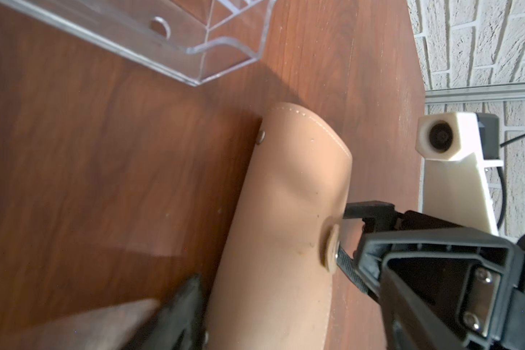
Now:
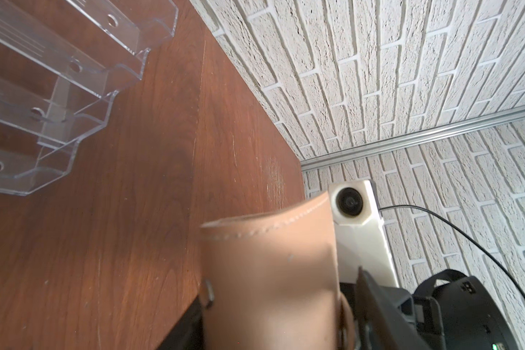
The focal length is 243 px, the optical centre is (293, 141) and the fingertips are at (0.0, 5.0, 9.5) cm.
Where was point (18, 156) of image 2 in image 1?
[187, 17]
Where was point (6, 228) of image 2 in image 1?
[178, 131]
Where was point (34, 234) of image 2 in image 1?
[207, 144]
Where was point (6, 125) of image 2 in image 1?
out of view
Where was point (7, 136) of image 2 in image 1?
out of view
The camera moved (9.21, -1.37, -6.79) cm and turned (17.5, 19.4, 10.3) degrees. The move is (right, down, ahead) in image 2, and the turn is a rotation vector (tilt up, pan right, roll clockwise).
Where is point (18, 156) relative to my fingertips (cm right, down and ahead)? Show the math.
Same point in image 1: (187, 17)
Lens distortion: small
Corrected for the turn = (187, 17) rotated by (-17.5, -19.4, -10.3) degrees = (67, 113)
Shift in x = 67 − 18 = 49 px
Pixels from centre = 67 − 293 = -226 px
Depth = (focal length × move right − pixels from centre × move ahead) ÷ shift = (243 × 9.21 − (-226) × (-6.79)) ÷ 49 = (2238.03 − 1534.54) ÷ 49 = 703.49 ÷ 49 = 14.4 cm
Right of the camera = (x − centre x) × depth ÷ focal length = (18 − 293) × 14.4 ÷ 243 = -16.3 cm
Down from the camera = (y − centre y) × depth ÷ focal length = (156 − 141) × 14.4 ÷ 243 = 0.9 cm
From the fingertips = (right, down, depth) − fingertips = (-16.3, 0.9, 14.4) − (0.0, 5.0, 9.5) = (-16.3, -4.1, 4.9) cm
Between the fingers? no
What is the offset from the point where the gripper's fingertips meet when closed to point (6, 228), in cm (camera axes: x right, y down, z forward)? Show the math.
Same point in image 1: (178, 131)
Lens distortion: small
Corrected for the turn = (178, 131) rotated by (-17.5, -19.4, -10.3) degrees = (49, 253)
Shift in x = 49 − 6 = 43 px
Pixels from centre = 49 − 293 = -244 px
Depth = (focal length × move right − pixels from centre × move ahead) ÷ shift = (243 × 9.21 − (-244) × (-6.79)) ÷ 43 = (2238.03 − 1656.76) ÷ 43 = 581.27 ÷ 43 = 13.5 cm
Right of the camera ≈ -16.0 cm
Down from the camera ≈ 4.5 cm
From the fingertips = (right, down, depth) − fingertips = (-16.0, 4.5, 13.5) − (0.0, 5.0, 9.5) = (-16.0, -0.5, 4.0) cm
Between the fingers? no
